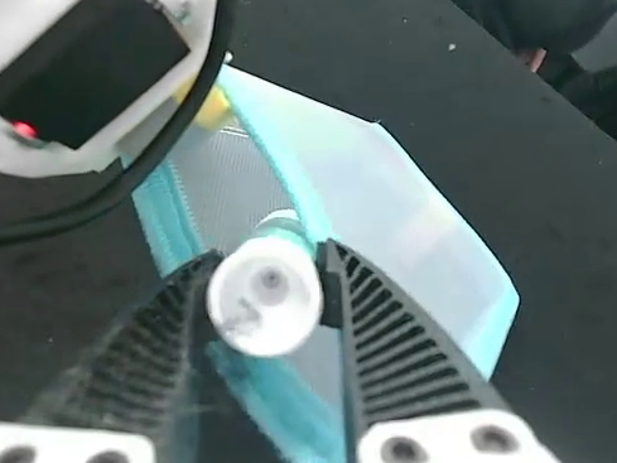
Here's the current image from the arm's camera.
A gripper closing on the white cap needs an opening of about 2.2 centimetres.
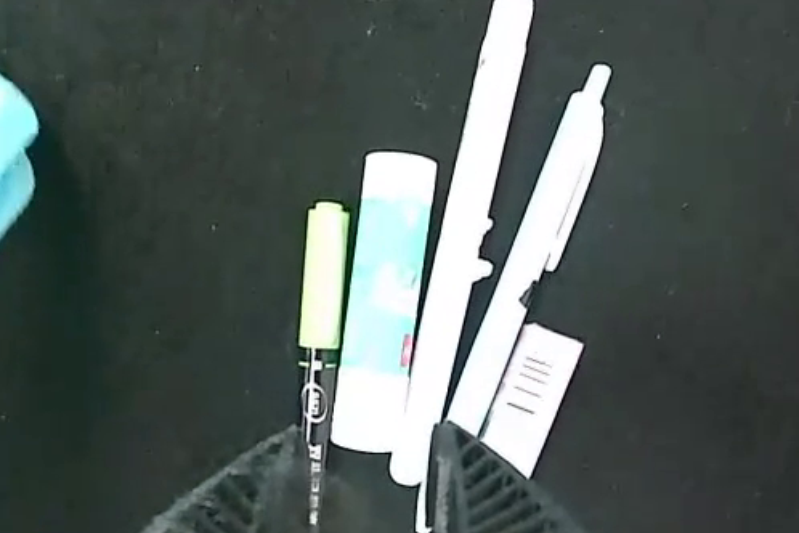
A gripper closing on the white tube needs an opening of about 2.0 centimetres.
